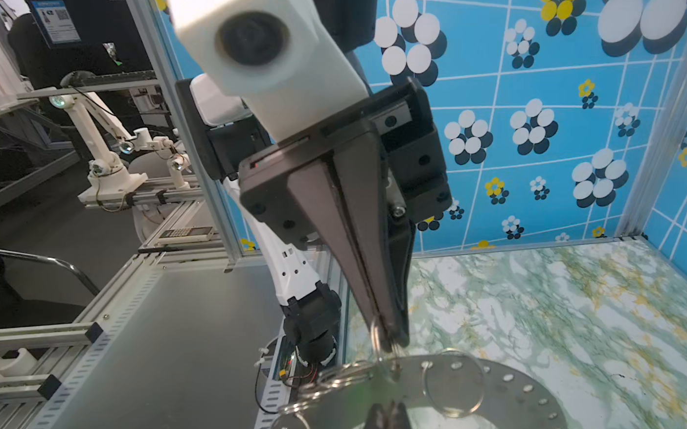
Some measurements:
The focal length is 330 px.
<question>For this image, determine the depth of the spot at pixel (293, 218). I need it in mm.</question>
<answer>176</answer>
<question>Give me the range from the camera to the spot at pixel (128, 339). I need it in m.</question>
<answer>0.679</answer>
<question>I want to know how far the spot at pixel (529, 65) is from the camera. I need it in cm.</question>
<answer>62.7</answer>
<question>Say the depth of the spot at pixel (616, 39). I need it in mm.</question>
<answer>594</answer>
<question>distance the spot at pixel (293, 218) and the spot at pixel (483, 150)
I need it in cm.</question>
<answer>65.0</answer>
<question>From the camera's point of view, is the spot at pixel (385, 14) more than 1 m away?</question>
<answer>no</answer>
